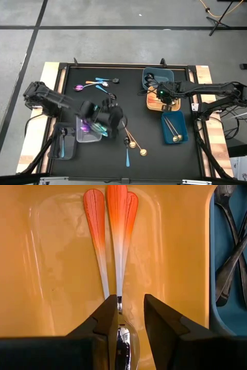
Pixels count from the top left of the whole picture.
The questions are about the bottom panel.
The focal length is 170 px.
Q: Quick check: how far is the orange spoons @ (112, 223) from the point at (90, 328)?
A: Around 10.0 cm, point to point.
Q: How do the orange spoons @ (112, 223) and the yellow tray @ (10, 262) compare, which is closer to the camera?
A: The yellow tray, it seems.
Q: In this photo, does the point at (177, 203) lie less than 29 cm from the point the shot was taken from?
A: yes
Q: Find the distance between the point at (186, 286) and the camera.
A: Close to 13.4 cm.
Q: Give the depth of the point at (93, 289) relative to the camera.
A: Depth: 14.9 cm.
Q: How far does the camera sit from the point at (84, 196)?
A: It's 13.5 cm away.
